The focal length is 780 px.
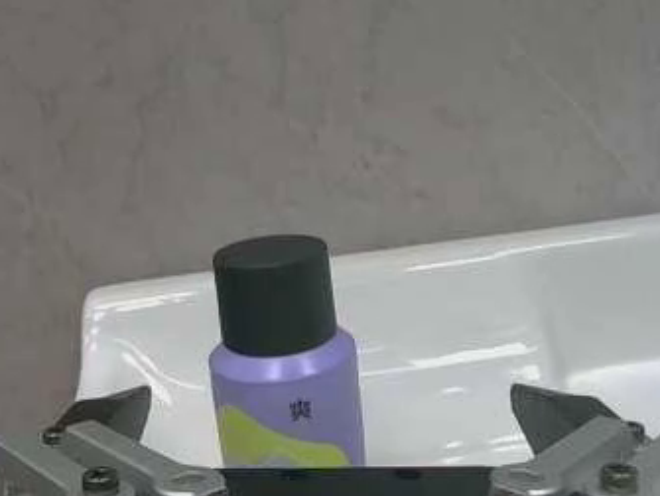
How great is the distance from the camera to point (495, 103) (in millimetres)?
379

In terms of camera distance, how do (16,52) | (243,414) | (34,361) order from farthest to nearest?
(34,361)
(16,52)
(243,414)

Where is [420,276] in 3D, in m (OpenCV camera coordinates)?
(0.043, 0.014, 0.375)

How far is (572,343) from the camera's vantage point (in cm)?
38.1

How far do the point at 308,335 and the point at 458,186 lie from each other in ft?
0.651

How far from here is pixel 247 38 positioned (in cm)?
35.7

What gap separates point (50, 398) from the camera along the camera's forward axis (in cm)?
39.7

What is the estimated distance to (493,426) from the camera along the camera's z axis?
1.116ft

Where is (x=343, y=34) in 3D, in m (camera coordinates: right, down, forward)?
(0.006, -0.100, 0.361)

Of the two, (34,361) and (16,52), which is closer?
(16,52)

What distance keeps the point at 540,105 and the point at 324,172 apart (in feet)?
0.363

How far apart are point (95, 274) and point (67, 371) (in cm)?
5.5

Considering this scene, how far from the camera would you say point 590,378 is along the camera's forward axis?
0.381 metres

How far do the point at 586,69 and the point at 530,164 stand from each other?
0.171 ft

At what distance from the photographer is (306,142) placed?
14.71 inches

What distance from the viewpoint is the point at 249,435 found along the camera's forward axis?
0.705 feet

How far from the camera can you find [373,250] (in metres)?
0.393

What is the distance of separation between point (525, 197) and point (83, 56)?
22.5 cm

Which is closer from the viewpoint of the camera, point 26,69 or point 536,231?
point 26,69

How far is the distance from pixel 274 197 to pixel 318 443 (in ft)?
0.601

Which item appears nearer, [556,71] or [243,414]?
[243,414]

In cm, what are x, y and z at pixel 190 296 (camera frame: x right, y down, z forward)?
(-6.8, 2.3, 37.2)

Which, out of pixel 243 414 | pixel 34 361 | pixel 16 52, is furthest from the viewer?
pixel 34 361
